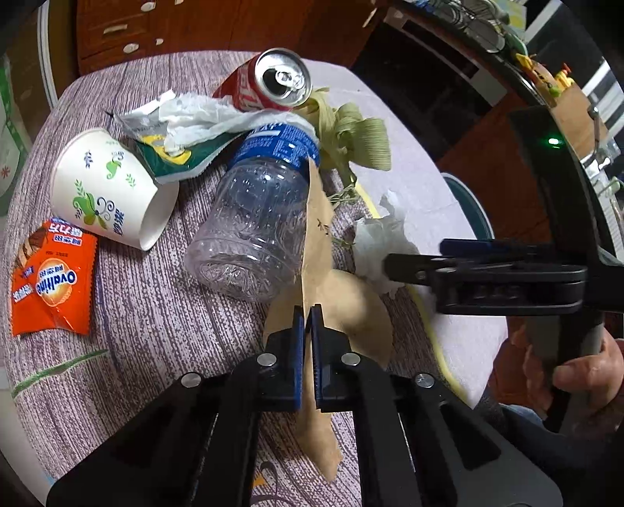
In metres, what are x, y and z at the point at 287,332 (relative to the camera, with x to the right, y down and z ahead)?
(-0.007, 0.034, 0.098)

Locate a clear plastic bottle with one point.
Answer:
[254, 218]

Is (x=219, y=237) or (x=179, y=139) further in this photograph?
(x=179, y=139)

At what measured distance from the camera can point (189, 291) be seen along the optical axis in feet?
0.482

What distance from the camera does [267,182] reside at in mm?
132

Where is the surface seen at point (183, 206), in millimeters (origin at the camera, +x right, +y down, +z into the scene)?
(-96, -37, 170)

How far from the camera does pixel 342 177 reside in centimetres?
20.8

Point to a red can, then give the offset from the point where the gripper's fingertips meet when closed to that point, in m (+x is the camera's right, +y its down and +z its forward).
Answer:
[273,82], offset (-0.023, -0.165, 0.017)

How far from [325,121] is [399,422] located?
0.224 m

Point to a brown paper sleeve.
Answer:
(317, 234)

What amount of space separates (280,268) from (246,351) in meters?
0.063

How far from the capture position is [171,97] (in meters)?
0.172

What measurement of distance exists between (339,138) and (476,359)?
0.284 metres

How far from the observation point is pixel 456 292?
0.093 metres

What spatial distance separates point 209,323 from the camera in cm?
14.4

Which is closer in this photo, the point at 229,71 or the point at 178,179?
the point at 178,179

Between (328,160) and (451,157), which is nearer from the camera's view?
(328,160)

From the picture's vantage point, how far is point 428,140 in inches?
29.26

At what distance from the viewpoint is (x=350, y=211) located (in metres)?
0.226

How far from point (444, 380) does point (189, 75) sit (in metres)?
0.493

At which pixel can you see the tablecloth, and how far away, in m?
(156, 312), 0.133 m
